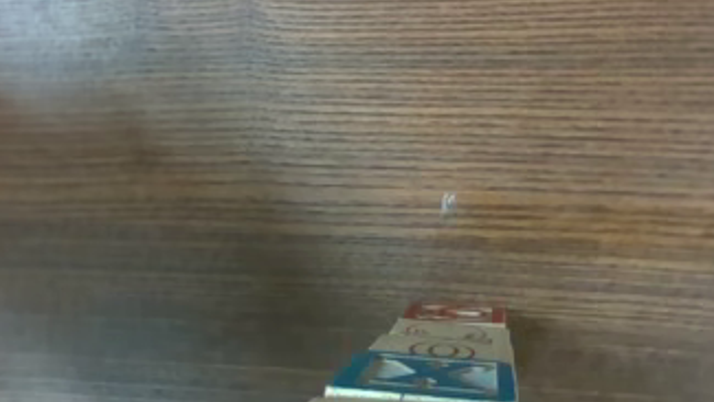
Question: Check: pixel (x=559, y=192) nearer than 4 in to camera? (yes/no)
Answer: no

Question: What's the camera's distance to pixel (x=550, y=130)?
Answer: It's 8.6 in away.

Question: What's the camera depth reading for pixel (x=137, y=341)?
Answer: The depth is 9.7 in.

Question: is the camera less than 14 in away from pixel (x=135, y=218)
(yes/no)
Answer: yes

